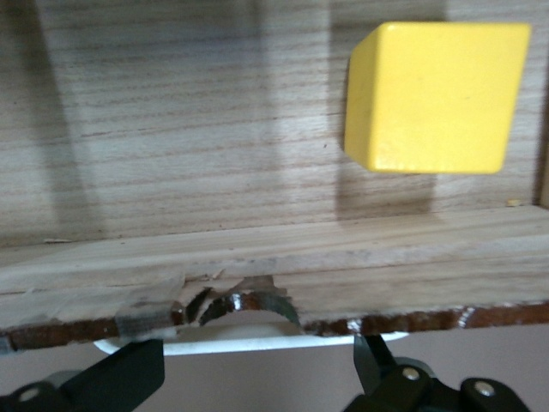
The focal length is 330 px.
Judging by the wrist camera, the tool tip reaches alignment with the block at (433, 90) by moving up.
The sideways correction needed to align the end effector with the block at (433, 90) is 63 mm to the right.
